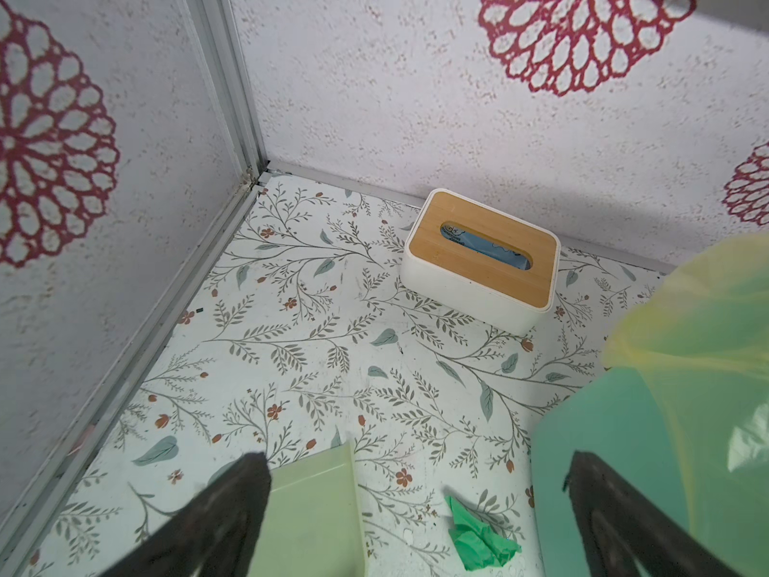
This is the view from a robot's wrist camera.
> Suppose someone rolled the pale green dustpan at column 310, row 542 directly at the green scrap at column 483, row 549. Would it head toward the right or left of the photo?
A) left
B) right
B
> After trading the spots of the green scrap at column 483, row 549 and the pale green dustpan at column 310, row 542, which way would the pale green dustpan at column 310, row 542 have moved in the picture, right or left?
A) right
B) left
A
